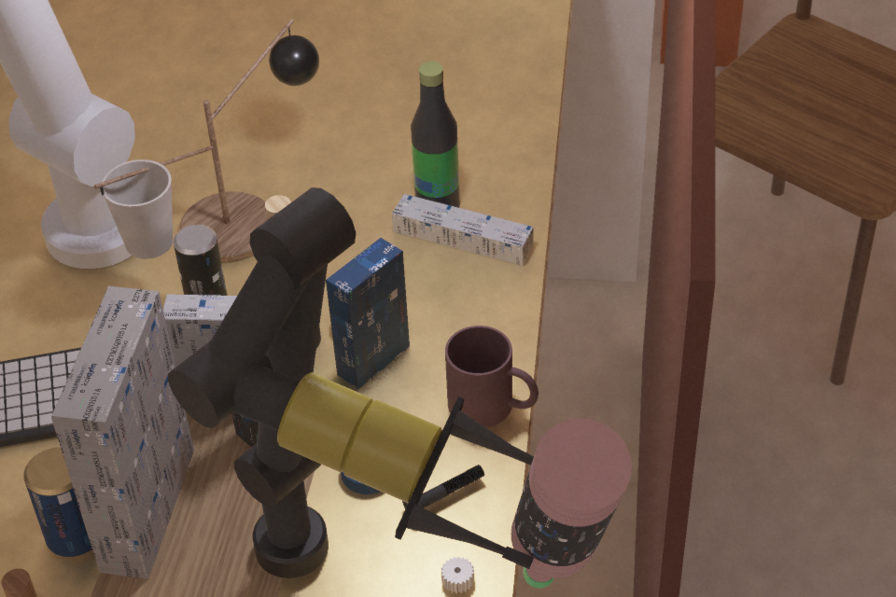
1. For this image, is the cylinder at (18, 584) less than 300 centimetres away from the camera?
[A] Yes
[B] No
[A] Yes
2. Pixel (595, 564): how much farther than the box at (369, 312)?
[A] 27 centimetres
[B] 51 centimetres
[C] 184 centimetres
[D] 97 centimetres
[D] 97 centimetres
3. Would pixel (321, 293) be farther from the viewpoint than pixel (400, 321)?
[A] No
[B] Yes
[A] No
4. Which has the larger distance to the camera, the bottle at (569, 498) or the cup at (142, 207)?
[A] the bottle
[B] the cup
[B] the cup
5. What's the camera depth reading for pixel (262, 544)?
[A] 80 centimetres
[B] 186 centimetres
[C] 283 centimetres
[D] 122 centimetres
[B] 186 centimetres
